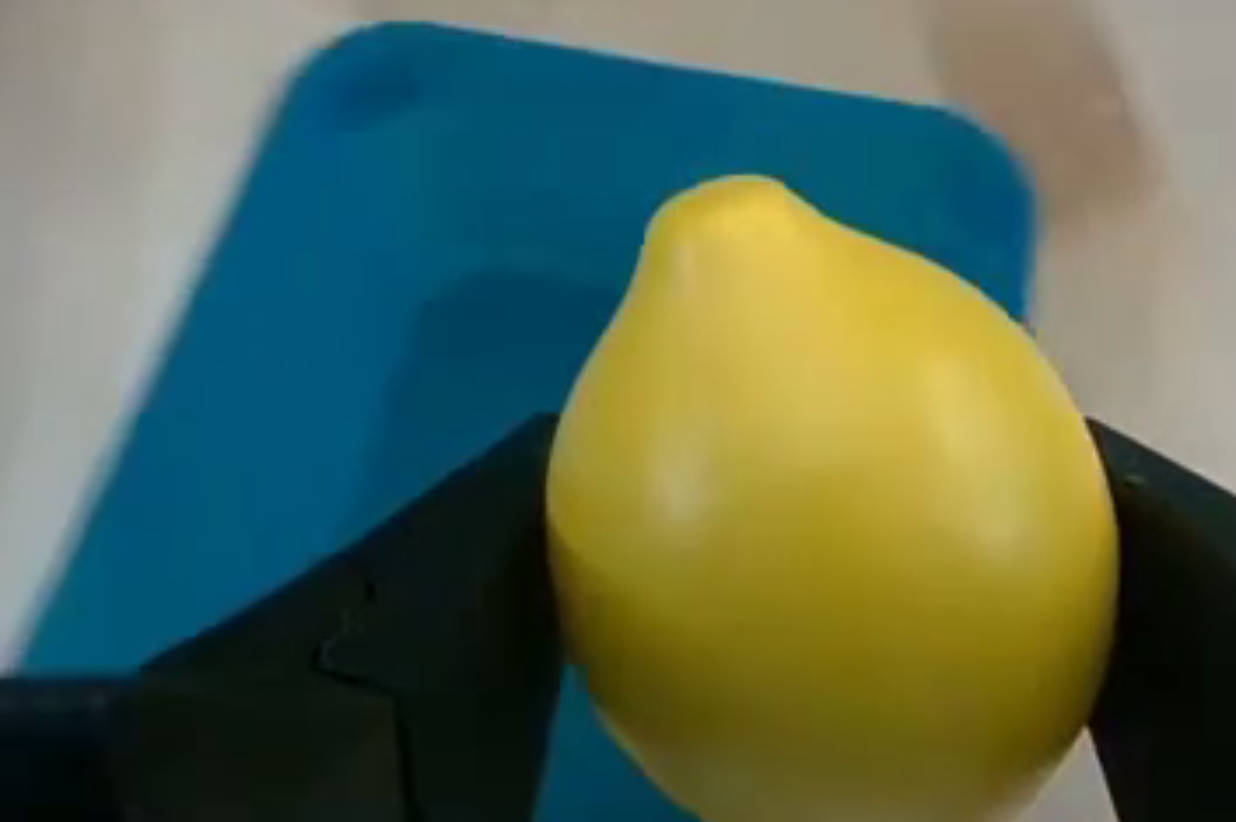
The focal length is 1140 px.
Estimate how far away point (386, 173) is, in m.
0.21
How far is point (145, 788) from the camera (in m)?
0.04
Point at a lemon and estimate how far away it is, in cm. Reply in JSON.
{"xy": [831, 575], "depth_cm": 7.0}
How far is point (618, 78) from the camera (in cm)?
19.5
